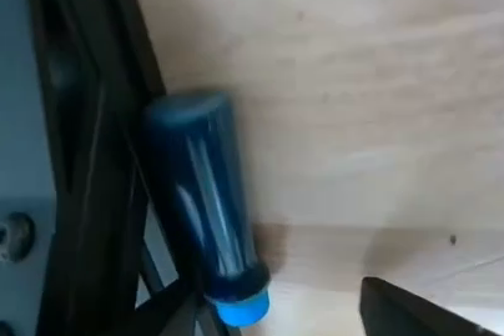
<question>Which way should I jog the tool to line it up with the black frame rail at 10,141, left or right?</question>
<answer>left</answer>
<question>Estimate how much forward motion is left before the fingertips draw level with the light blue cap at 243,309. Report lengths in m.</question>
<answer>0.007</answer>
